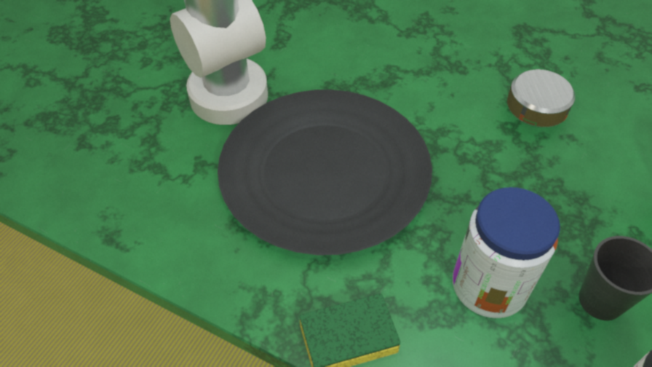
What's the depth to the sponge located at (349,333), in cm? 62.0
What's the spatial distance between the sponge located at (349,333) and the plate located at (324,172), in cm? 23.0
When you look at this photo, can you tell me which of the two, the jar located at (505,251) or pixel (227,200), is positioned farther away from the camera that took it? pixel (227,200)
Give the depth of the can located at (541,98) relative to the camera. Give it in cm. 81.6
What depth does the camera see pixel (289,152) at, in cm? 79.8
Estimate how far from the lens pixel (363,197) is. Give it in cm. 75.3
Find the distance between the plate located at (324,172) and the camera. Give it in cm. 77.7
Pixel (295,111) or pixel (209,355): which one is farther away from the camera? pixel (209,355)
